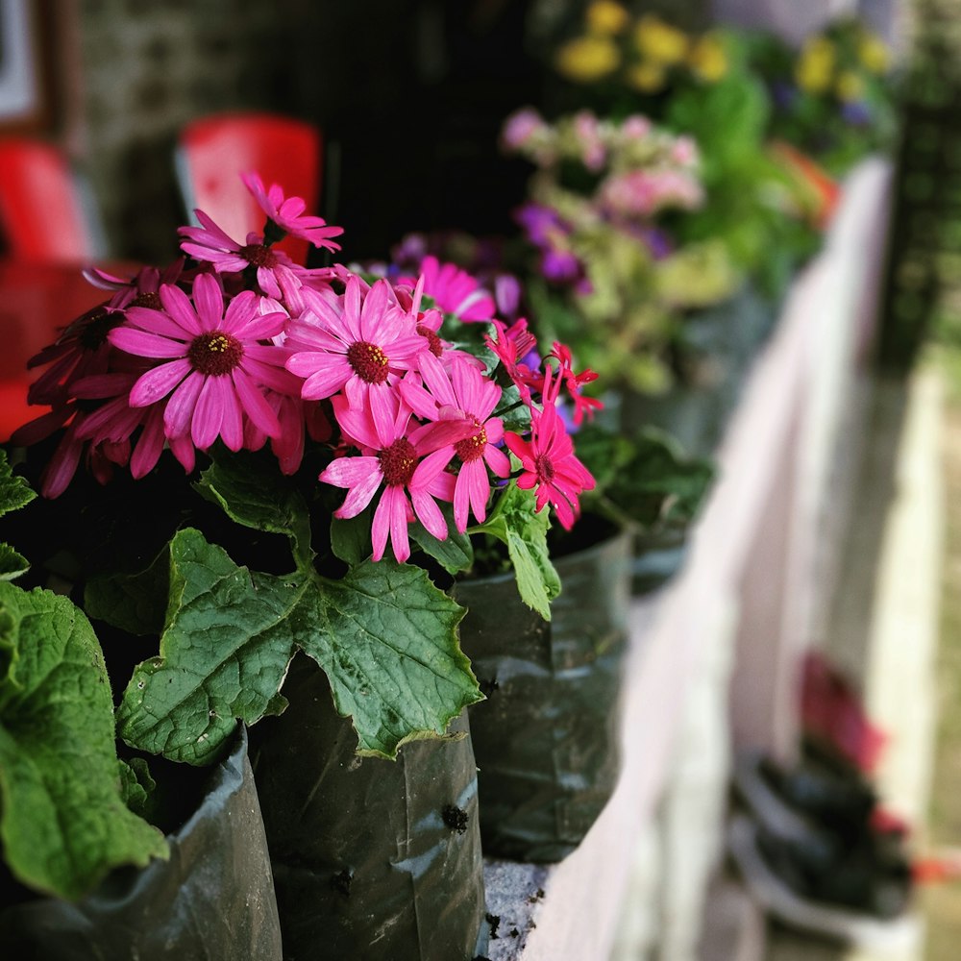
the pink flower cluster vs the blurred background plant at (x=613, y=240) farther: the blurred background plant
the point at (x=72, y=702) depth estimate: 54.8 centimetres
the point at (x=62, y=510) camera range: 62.2 centimetres
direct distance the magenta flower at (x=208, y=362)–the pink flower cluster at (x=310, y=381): 3.8 centimetres
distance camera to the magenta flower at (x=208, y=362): 58.6 centimetres
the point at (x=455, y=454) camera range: 59.9 centimetres
